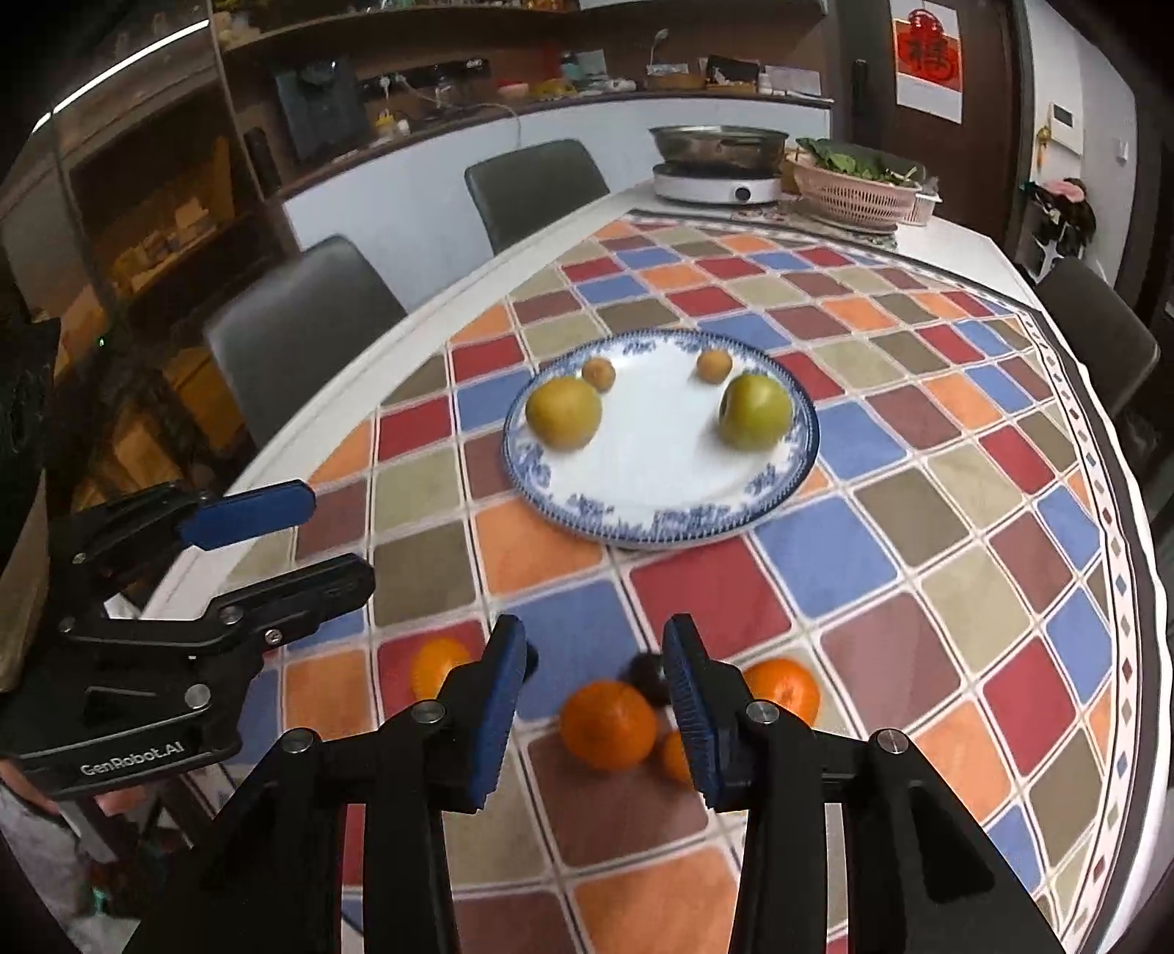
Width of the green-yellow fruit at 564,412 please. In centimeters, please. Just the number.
4.8
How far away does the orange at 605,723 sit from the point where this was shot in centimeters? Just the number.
16.5
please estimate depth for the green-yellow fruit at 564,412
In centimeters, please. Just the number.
28.2
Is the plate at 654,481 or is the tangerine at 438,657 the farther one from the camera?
plate
